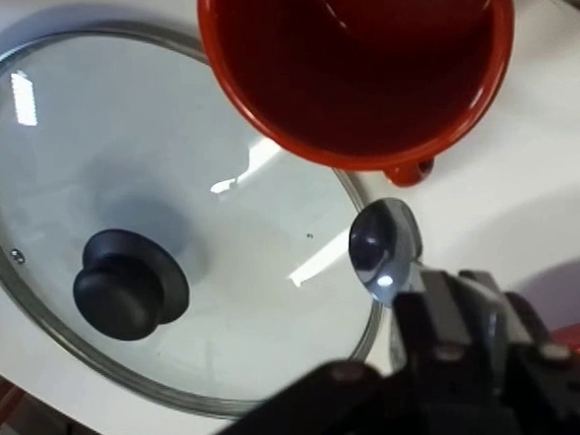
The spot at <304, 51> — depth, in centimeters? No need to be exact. 26 cm or so.
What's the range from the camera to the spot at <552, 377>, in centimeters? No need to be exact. Depth: 12 cm.
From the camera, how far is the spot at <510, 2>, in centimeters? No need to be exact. Somewhere near 19 cm.
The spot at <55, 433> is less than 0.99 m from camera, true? No.
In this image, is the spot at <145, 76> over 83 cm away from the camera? No.
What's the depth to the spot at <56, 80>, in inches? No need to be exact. The camera is 14 in from the spot at <56, 80>.
